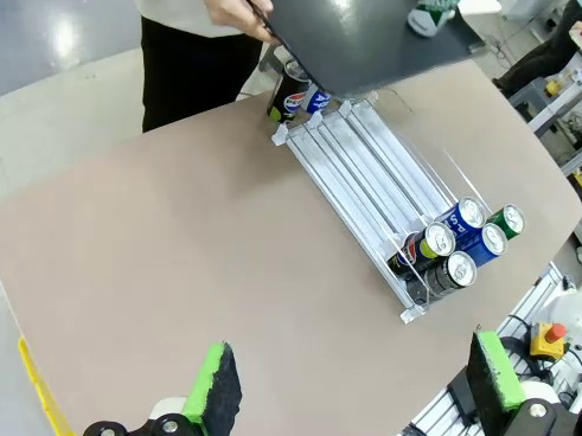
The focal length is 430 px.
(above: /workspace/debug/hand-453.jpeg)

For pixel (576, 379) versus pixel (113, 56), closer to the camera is pixel (576, 379).
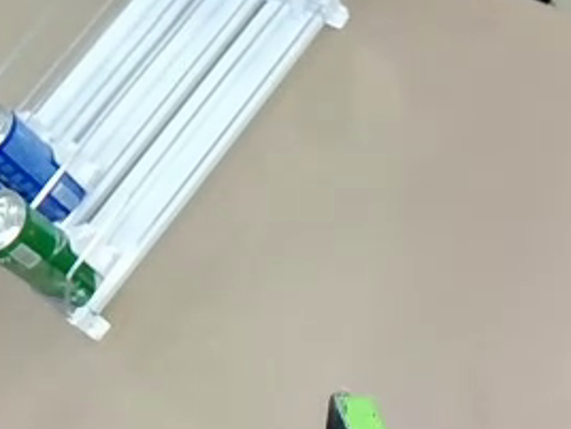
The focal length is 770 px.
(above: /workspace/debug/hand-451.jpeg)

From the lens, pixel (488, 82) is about 65.2 cm away.
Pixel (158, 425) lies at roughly 60.1 cm from the camera.
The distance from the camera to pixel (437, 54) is 67.8 cm.
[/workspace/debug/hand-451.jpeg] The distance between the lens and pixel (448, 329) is 57.7 cm.
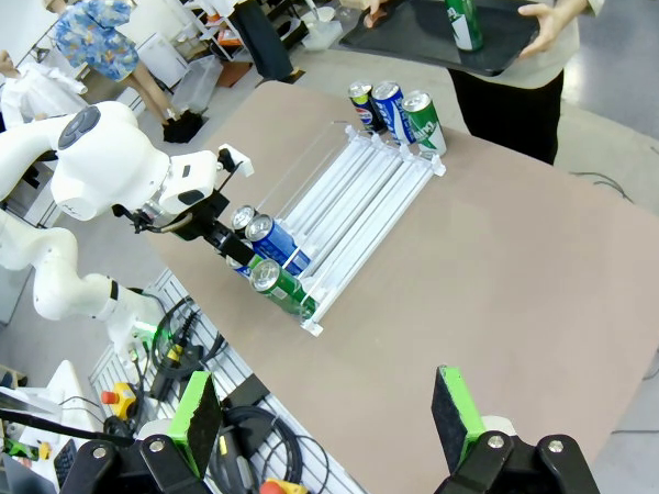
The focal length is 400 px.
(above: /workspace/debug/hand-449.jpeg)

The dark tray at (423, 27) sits 71.9 cm from the camera.
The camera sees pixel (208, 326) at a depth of 97.9 cm.
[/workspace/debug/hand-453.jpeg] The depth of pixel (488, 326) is 69.4 cm.
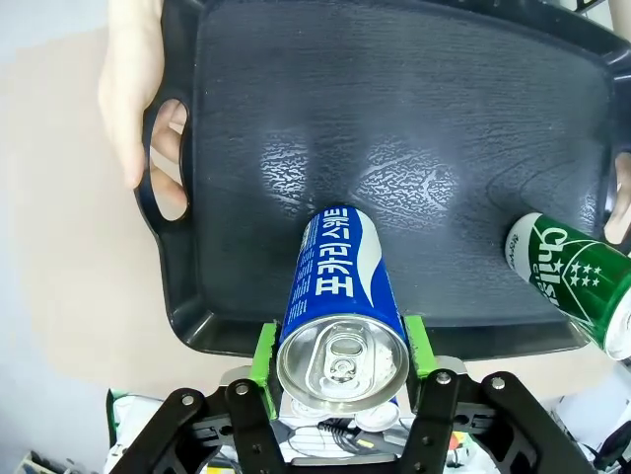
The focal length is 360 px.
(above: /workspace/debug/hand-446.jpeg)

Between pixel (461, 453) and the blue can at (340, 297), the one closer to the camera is the blue can at (340, 297).
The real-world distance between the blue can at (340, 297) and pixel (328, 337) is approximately 1.6 cm.
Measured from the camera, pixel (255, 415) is 9.2 cm away.
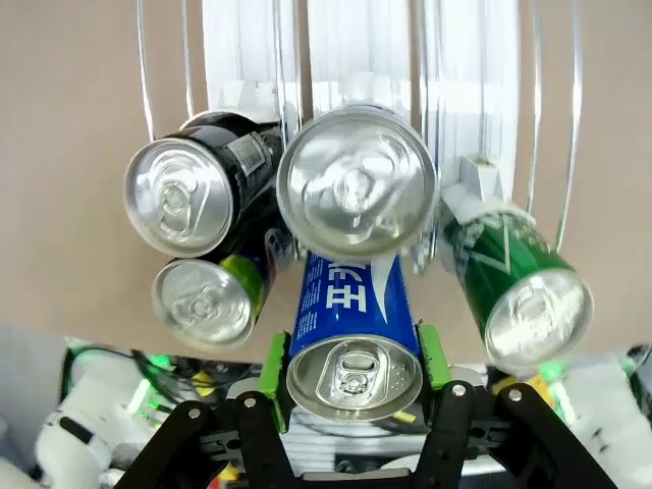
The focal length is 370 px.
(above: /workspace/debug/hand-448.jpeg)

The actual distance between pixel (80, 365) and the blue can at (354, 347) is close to 69.2 cm.
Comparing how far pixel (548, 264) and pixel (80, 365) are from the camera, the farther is pixel (80, 365).
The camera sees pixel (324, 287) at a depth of 14.2 cm.
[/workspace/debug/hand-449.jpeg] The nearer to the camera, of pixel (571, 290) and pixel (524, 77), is pixel (571, 290).
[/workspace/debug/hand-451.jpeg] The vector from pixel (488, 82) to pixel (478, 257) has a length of 15.8 cm.
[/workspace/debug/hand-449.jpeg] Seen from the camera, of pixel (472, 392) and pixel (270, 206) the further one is pixel (270, 206).
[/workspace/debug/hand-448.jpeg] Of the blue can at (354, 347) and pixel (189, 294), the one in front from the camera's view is the blue can at (354, 347).
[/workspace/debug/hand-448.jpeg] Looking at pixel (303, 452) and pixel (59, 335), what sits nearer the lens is pixel (59, 335).
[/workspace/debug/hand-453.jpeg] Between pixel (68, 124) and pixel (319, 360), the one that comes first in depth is pixel (319, 360).
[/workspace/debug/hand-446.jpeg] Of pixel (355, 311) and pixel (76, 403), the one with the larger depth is pixel (76, 403).
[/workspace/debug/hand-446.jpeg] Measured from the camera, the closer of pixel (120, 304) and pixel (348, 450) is pixel (120, 304).
